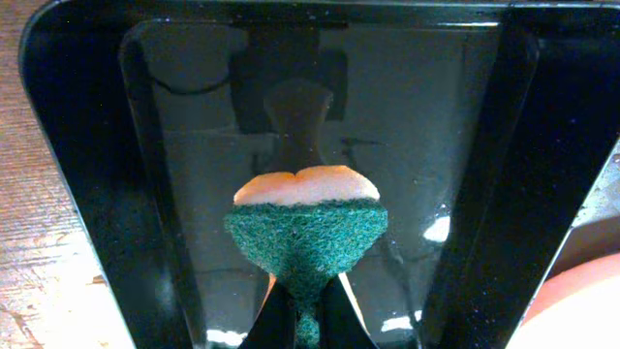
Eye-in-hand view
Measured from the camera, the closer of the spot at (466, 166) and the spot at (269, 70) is the spot at (269, 70).
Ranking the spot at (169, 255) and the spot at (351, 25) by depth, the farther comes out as the spot at (169, 255).
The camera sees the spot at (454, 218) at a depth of 6.9 in.
